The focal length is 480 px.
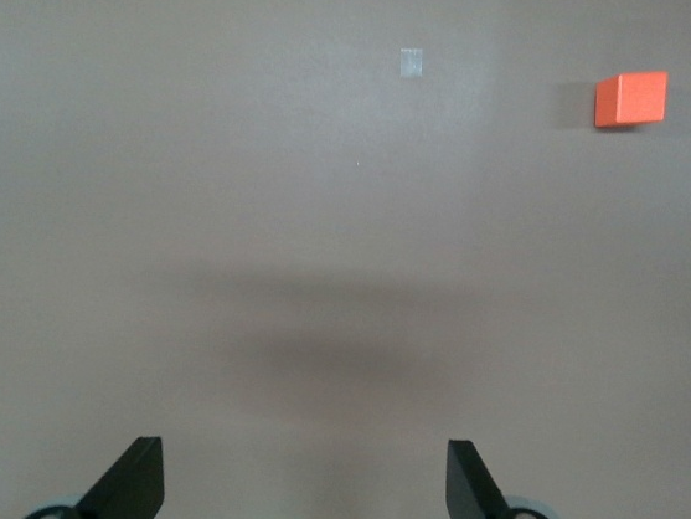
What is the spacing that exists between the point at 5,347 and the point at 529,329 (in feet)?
2.209

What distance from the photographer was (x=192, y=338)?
1.993 feet

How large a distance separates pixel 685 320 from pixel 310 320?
1.518ft

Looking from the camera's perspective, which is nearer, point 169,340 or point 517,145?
point 517,145

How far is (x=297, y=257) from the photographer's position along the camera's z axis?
23.13 inches

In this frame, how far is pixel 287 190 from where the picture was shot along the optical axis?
1.882 ft

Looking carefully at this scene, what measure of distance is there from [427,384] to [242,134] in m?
0.383

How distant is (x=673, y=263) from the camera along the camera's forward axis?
58.1cm

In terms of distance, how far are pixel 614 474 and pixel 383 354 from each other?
0.350 meters

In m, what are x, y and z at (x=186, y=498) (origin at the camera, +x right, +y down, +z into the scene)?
(-0.219, 0.329, 0.648)

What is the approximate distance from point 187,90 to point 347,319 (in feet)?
1.088

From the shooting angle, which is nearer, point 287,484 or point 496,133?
point 496,133

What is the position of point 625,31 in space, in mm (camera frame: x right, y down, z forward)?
(310, -252, 537)

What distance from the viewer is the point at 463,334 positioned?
60.1cm

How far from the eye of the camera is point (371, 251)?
1.918 feet

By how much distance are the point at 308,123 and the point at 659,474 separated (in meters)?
0.640

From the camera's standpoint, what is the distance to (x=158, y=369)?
61.5cm

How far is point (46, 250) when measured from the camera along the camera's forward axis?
0.590 m

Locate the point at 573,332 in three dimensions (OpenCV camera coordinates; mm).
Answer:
(284, 90, 598)

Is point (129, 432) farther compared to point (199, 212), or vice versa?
point (129, 432)

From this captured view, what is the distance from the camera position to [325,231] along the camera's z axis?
58.2 centimetres
